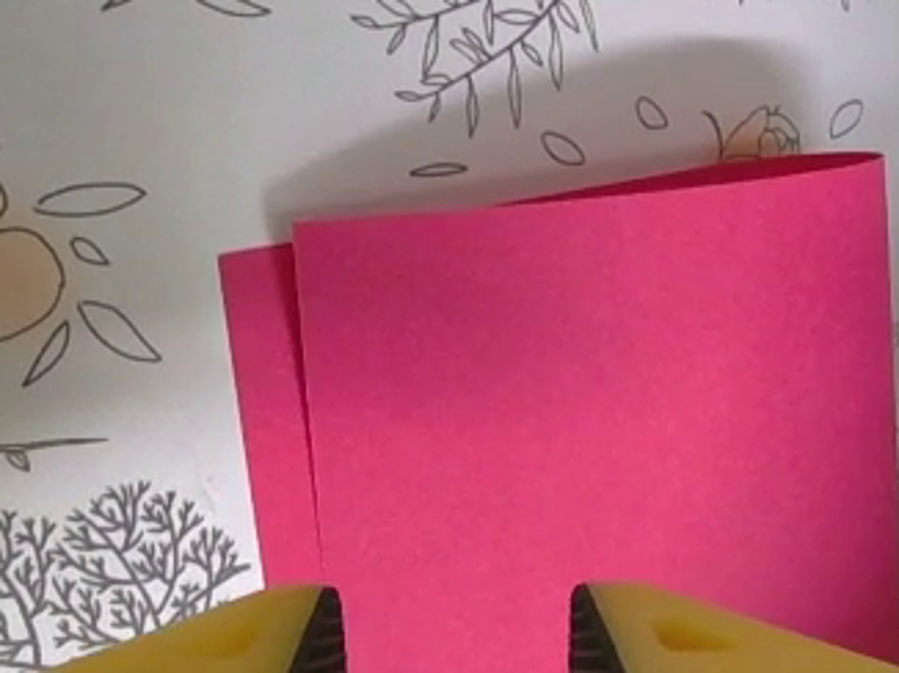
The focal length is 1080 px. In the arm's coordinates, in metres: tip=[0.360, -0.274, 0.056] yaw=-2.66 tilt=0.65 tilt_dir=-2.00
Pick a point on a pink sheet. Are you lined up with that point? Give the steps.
Pink sheet: at (621, 382)
Spot straight below the gripper: (285, 511)
Gap right in the picture ~ 0.040 m
Gap up in the picture ~ 0.013 m
Picture right, in the arm's axes = (cos(yaw), sin(yaw)) = (cos(-2.66), sin(-2.66)) = (-0.886, -0.463)
Picture up, in the arm's axes = (-sin(yaw), cos(yaw)) = (0.463, -0.886)
Move = gap right * picture right + gap up * picture up = 0.040 * (-0.886, -0.463) + 0.013 * (0.463, -0.886) = (-0.029, -0.030) m
Goal = tip + move = (0.360, -0.274) + (-0.029, -0.030) = (0.331, -0.304) m
Length of the move = sqrt((-0.029)**2 + (-0.030)**2) = 0.042 m
Lined up (within 0.02 m)? 0.042 >= 0.02, so no
